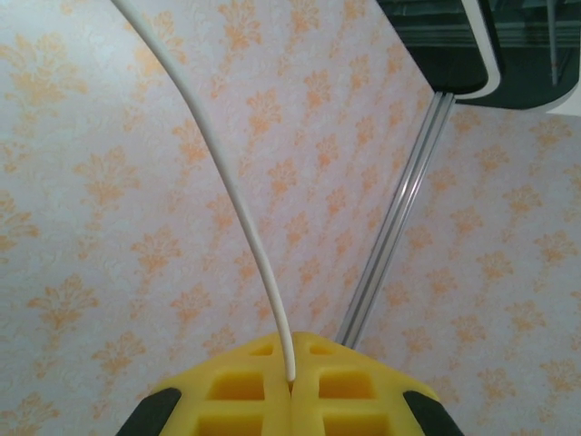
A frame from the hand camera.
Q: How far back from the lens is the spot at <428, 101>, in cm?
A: 70.8 cm
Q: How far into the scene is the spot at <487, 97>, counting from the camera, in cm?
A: 279.2 cm
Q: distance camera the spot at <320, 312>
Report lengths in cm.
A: 66.9 cm
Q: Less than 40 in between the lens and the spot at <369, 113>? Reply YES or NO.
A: YES
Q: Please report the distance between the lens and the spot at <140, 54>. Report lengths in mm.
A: 304 mm
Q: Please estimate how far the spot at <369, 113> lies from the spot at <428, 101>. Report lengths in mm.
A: 209 mm
